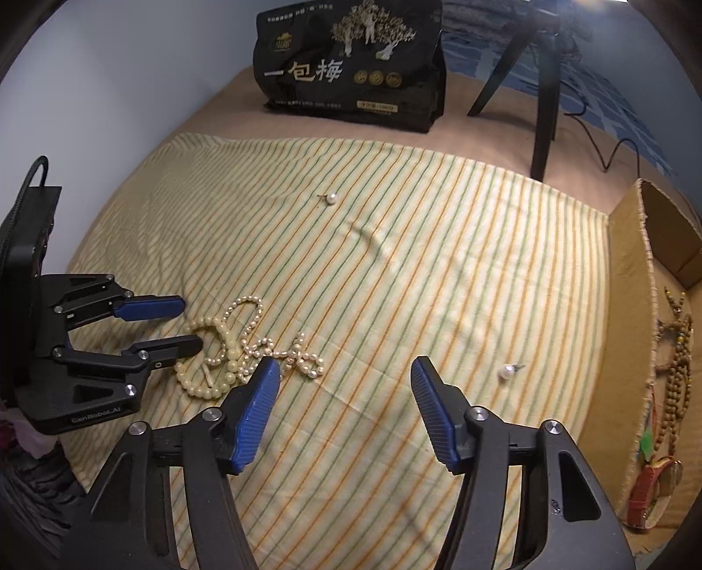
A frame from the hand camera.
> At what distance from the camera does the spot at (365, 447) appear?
12.8 cm.
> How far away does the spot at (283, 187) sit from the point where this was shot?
22.2 cm.
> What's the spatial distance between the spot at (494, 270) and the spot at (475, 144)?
15.3 cm.
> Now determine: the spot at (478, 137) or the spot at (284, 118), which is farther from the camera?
The spot at (284, 118).
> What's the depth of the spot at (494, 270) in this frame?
15.8 cm.
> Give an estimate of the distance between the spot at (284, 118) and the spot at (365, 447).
35.5 cm.
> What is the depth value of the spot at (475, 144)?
22.2 cm.
